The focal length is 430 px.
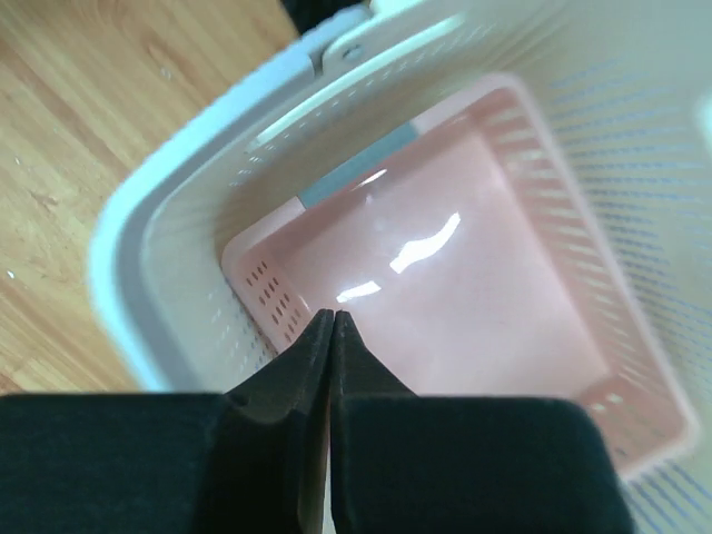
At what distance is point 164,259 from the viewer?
0.19 meters

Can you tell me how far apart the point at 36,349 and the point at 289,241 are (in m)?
0.25

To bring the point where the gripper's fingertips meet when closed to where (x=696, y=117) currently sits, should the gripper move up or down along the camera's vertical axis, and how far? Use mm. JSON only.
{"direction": "up", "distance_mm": 88}

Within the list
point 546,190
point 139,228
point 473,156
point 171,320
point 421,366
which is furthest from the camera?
point 421,366

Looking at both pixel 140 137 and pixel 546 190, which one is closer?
pixel 546 190

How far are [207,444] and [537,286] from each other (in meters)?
0.39

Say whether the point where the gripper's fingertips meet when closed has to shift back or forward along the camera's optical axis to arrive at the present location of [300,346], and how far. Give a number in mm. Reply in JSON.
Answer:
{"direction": "back", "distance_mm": 42}

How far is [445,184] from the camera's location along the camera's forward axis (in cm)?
35.8

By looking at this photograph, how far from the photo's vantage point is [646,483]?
0.34m

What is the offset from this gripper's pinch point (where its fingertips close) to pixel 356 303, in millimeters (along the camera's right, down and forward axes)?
(10, 15, 231)

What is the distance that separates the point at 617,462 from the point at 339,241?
28.7 centimetres

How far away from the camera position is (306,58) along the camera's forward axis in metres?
0.14

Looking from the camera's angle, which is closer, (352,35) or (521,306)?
(352,35)

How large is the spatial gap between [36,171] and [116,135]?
73 mm

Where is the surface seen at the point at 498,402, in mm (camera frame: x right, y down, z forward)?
(11, 11, 34)

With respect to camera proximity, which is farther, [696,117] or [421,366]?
[421,366]

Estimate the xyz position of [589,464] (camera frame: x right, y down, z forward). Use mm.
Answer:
(17, 14, 31)

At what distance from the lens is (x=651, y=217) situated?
262mm

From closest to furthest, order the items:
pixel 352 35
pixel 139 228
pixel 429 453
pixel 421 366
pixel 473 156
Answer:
pixel 429 453, pixel 352 35, pixel 139 228, pixel 473 156, pixel 421 366

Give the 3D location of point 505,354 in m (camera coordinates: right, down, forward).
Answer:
(0.139, 0.082, 0.392)

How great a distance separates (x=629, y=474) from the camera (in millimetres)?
333

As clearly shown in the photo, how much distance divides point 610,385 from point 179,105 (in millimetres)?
461

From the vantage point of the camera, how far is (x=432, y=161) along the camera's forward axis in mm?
355

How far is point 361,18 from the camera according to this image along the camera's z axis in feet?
0.46

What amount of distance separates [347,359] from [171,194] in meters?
0.11

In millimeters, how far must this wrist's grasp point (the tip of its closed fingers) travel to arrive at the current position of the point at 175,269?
96

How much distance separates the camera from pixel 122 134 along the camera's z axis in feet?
1.20
